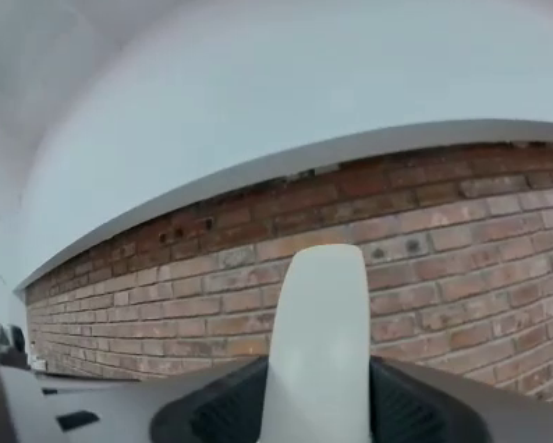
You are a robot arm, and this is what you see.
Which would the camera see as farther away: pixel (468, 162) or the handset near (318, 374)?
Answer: Pixel (468, 162)
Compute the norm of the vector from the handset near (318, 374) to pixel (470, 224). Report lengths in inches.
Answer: 21.6 inches
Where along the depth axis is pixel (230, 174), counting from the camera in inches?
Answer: 20.1 inches
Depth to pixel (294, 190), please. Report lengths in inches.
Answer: 22.4 inches
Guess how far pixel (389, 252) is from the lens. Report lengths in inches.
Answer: 17.2 inches
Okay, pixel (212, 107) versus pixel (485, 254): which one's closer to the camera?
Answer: Pixel (485, 254)
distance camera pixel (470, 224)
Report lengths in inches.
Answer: 15.1 inches
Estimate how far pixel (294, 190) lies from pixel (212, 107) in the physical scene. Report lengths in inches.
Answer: 12.7 inches
